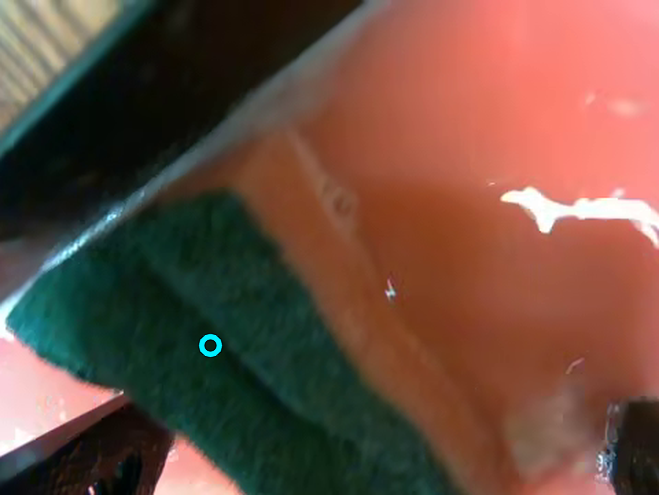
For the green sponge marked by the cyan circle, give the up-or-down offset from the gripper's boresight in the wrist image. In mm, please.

25 mm up

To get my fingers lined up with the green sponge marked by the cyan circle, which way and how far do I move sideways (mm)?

29 mm to the left

